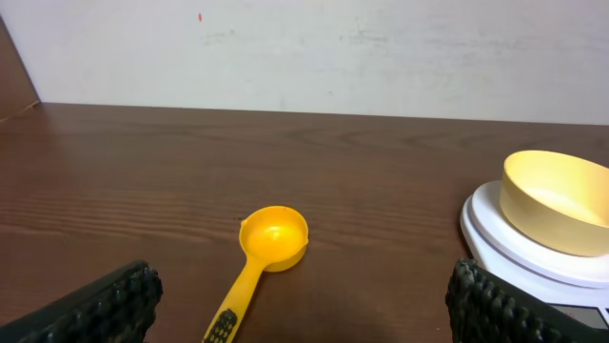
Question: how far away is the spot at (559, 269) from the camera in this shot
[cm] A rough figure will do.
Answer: around 26 centimetres

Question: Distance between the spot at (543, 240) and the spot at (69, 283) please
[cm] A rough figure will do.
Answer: around 42 centimetres

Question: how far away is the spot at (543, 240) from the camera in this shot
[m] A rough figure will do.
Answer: around 0.27 metres

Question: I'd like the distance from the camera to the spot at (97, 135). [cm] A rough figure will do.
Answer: around 51 centimetres

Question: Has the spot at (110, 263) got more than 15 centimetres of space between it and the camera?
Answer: yes

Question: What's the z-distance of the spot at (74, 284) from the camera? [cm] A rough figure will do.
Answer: around 27 centimetres

